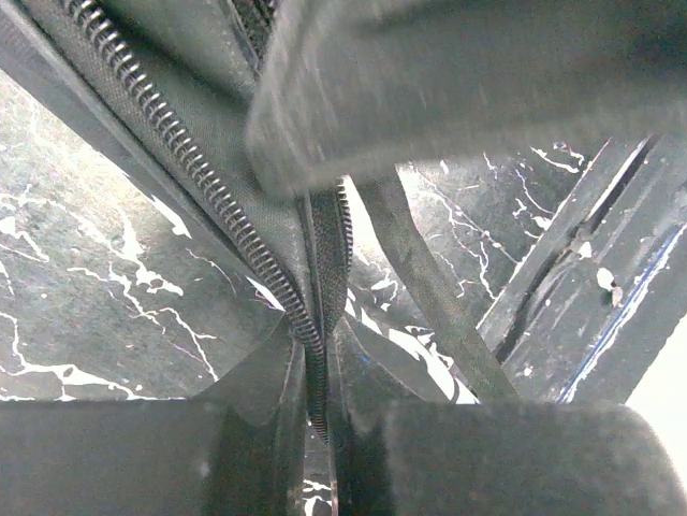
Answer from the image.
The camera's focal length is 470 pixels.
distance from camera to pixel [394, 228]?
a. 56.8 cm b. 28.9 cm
b.
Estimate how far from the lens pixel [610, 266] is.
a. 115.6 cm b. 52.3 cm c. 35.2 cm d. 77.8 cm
c.
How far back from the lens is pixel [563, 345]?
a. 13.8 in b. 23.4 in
a.
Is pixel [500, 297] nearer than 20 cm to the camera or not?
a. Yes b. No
b.
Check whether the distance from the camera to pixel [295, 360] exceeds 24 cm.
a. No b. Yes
a.
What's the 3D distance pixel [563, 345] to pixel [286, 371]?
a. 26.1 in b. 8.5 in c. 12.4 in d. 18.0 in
c.
